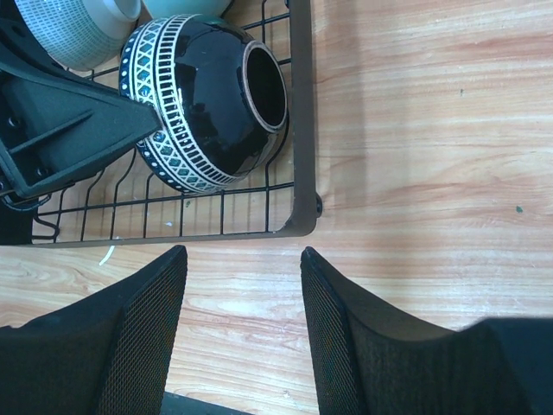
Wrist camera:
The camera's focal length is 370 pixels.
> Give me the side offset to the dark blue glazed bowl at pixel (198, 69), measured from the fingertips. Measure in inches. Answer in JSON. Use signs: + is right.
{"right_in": -1.0}
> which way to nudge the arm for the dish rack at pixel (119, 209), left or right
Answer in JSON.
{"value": "left"}
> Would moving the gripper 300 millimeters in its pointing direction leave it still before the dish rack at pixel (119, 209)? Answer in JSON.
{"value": false}
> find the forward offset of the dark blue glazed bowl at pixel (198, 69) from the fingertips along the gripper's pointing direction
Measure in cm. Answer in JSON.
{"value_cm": 9.5}
